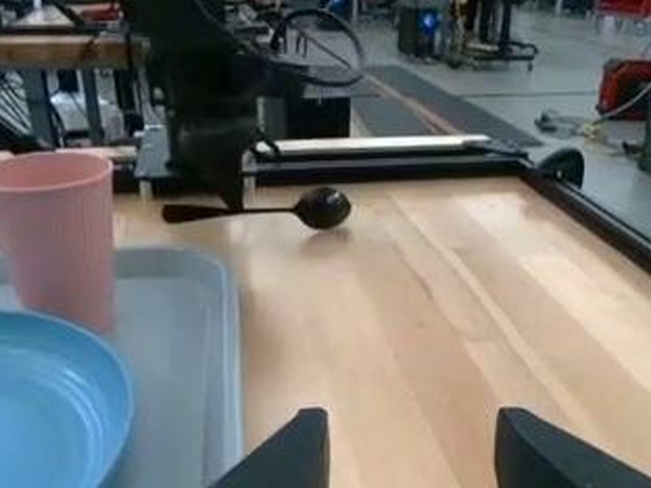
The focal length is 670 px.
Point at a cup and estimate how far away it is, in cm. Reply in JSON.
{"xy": [42, 190], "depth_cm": 37.9}
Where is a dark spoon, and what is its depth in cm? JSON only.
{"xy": [320, 207], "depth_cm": 61.6}
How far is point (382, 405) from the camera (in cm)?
39.1
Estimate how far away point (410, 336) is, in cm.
45.9
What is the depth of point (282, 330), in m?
0.462
